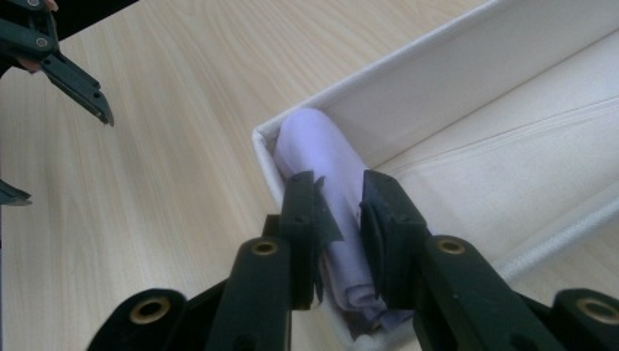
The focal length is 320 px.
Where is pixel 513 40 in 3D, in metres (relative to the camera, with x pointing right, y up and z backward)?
(0.116, 0.077, -0.180)

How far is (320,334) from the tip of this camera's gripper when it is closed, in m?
0.119

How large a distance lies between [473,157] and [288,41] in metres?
0.201

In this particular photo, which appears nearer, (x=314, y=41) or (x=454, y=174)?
(x=454, y=174)

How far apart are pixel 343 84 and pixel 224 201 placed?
0.467ft

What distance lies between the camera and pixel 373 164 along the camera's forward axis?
0.221 meters

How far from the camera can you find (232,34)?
0.331 m

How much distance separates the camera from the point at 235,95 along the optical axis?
29.1 cm

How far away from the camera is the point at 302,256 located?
0.074 meters

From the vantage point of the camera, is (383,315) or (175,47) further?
(175,47)

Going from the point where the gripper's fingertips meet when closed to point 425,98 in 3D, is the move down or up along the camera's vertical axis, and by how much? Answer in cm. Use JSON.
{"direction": "up", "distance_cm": 5.1}

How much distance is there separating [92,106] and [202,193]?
100 mm

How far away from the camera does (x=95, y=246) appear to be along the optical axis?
24.9cm

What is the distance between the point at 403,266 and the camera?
0.075m

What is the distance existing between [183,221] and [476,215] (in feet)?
0.682

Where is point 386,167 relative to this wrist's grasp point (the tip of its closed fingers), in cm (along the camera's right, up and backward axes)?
(4.6, 1.2, -11.4)

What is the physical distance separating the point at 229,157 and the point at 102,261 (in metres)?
0.125

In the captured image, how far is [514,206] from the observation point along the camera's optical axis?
19.8 cm

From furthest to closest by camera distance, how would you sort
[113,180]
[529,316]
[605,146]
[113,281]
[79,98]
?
[113,180], [113,281], [605,146], [79,98], [529,316]

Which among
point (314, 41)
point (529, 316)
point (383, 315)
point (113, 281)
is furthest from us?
point (314, 41)

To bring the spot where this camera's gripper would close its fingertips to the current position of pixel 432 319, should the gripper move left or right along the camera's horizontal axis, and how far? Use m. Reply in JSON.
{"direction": "right", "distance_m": 0.017}

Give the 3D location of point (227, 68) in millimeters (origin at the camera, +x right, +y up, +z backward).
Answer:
(-80, 105, -310)

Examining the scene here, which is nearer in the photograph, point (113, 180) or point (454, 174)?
point (454, 174)

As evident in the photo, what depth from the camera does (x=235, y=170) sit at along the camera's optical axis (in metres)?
0.255

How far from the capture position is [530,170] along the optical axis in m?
0.206

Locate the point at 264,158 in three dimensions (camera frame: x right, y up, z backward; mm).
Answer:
(-16, 6, -115)

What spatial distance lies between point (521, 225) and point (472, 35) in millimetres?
116
